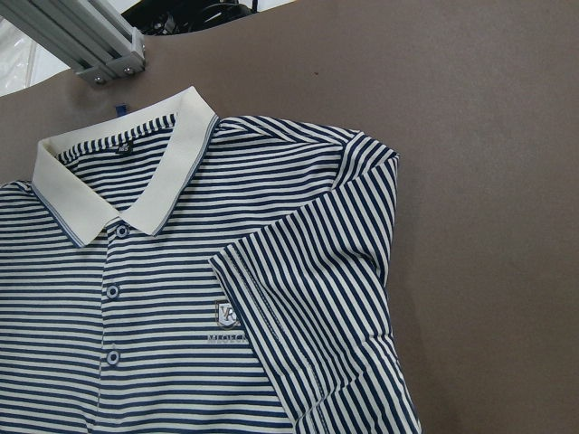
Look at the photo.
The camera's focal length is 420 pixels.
Which is at less depth: the point at (280, 142) or the point at (517, 278)?
point at (517, 278)
What is the distance between the camera and the point at (203, 62)? (Unit: meters) Roughly is fine.
0.38
The point at (37, 140) is less than 0.8 m from camera, true?
yes
Let me know the depth of the point at (450, 318). (Unit: meters) Roughly is fine.
0.26
Please tell me the depth of the point at (55, 104) as seen from the camera. (Unit: meters) Roughly is fine.
0.42
Next, the distance between the point at (37, 140) and the point at (513, 319). (Unit: meters) Roughly is fine.
0.44
Camera-to-point at (513, 319) range? (Unit: meters) Roughly is fine.
0.25
